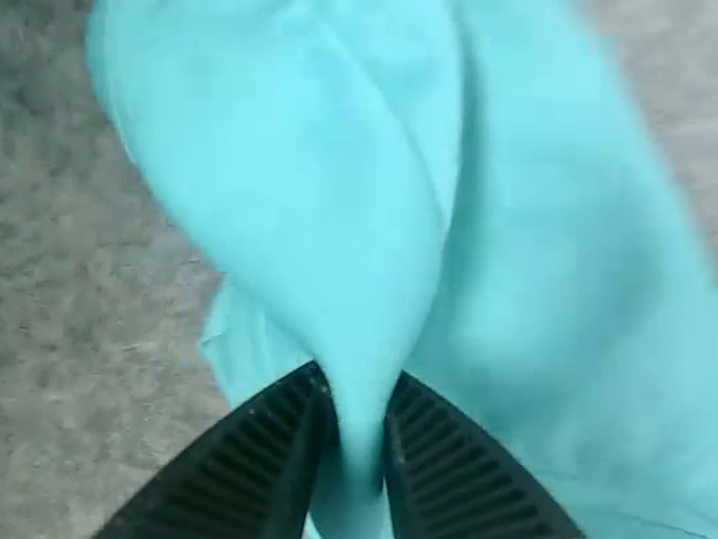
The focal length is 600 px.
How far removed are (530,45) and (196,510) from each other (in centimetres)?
13.3

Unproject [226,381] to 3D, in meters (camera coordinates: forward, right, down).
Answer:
(0.174, -0.037, 0.031)

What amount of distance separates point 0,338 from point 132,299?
0.114 feet

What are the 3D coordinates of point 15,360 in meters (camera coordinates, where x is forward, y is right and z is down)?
(0.168, -0.091, 0.024)

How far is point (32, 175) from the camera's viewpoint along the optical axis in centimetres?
16.2

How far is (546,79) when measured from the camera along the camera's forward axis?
0.157m

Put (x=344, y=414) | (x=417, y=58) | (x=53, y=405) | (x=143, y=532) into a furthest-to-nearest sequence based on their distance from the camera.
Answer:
(x=53, y=405), (x=417, y=58), (x=344, y=414), (x=143, y=532)

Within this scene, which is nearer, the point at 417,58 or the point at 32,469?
the point at 417,58

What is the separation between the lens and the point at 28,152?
0.160m

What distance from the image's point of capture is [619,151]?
0.160 m

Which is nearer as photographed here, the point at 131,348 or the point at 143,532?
the point at 143,532

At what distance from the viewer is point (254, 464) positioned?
0.099 m

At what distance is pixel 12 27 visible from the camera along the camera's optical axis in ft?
0.509

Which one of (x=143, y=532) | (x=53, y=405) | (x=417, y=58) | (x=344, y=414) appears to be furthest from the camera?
(x=53, y=405)

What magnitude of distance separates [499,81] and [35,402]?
0.151 metres

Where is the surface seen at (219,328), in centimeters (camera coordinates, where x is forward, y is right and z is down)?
(17.2, -3.9, 1.7)

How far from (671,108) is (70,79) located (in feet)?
0.552

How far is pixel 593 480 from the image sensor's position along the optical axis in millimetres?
169

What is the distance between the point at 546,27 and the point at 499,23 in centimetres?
1.3

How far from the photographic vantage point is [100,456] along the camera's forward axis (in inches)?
6.89

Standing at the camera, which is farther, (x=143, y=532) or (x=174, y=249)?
(x=174, y=249)

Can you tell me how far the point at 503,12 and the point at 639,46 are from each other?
0.049 m

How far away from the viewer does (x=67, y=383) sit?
0.171 meters
